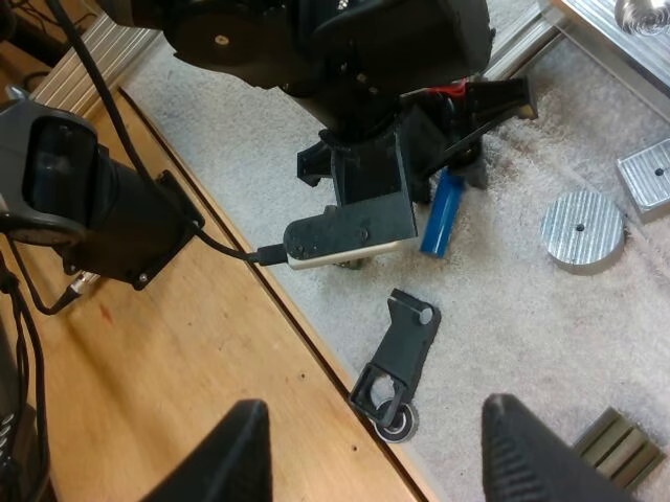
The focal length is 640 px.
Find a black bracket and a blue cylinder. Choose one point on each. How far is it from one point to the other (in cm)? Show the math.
Black bracket: pixel (399, 360), depth: about 45.6 cm
Blue cylinder: pixel (450, 188), depth: about 46.9 cm
Difference in the image plane: about 13.0 cm
Depth difference = 46.9 - 45.6 = 1.3 cm
Total distance = sqrt(difference in the image plane^2 + depth difference^2) = sqrt(13.0^2 + 1.3^2) = 13.1 cm
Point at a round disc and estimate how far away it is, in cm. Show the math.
Pixel: (582, 225)
Edge pixels: (582, 191), (582, 274)
Apparent size = 274 - 191 = 83 px
True size: about 5.4 cm
Depth = focal length * true size / apparent size = 640 * 5.4 / 83 = 41.6 cm
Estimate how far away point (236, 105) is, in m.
0.602
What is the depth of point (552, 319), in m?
0.430
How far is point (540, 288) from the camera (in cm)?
43.8
